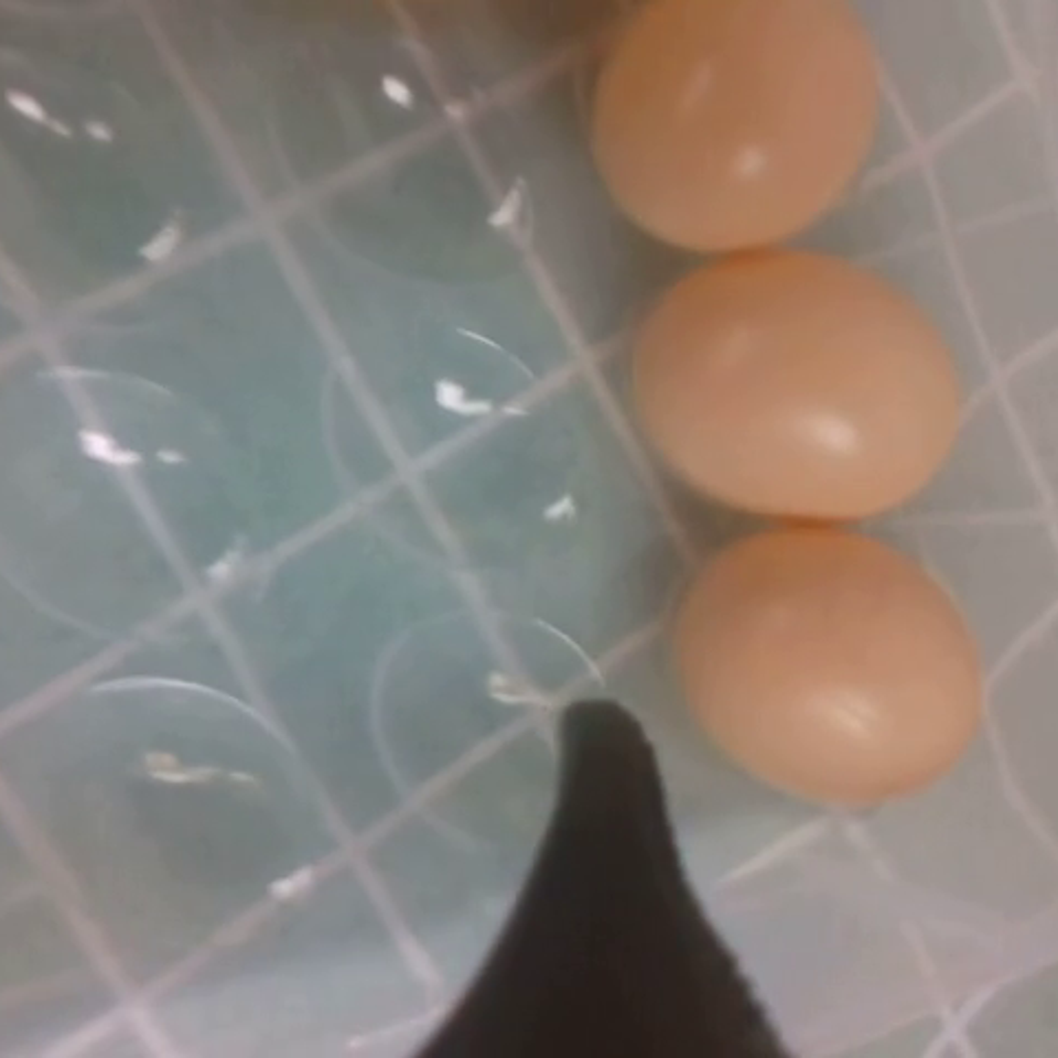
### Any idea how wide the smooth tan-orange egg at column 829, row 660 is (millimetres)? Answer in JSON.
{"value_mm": 48}

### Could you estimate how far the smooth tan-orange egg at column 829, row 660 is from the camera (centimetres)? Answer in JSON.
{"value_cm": 21.0}

